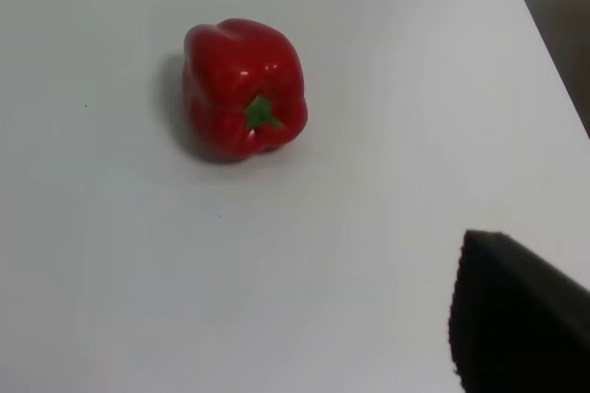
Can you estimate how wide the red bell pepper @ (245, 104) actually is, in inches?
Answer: 2.9
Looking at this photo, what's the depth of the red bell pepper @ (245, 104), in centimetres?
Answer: 43.6
